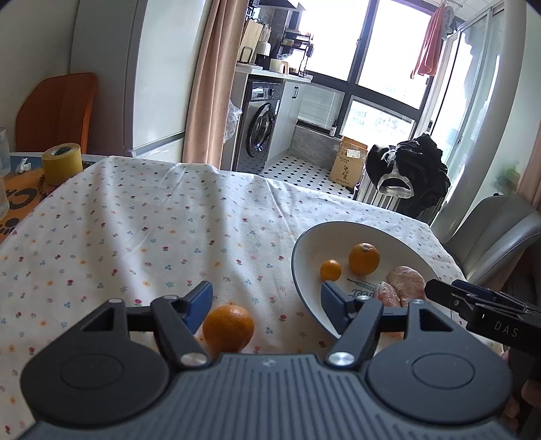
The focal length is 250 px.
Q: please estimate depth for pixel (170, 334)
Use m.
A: 0.070 meters.
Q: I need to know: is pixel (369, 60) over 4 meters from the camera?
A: No.
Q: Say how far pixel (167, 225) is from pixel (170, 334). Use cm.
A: 25.2 centimeters.
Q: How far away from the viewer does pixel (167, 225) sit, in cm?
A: 30.0 centimeters.
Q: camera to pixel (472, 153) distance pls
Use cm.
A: 87.0 centimeters.
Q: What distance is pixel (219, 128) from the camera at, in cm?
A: 118.4 centimeters.
